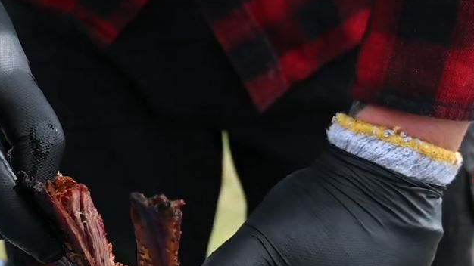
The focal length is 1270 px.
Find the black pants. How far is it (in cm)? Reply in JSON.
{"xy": [185, 128], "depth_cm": 100.4}
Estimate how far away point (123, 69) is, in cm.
97.5
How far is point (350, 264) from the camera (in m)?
0.758
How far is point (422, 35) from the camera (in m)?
0.760
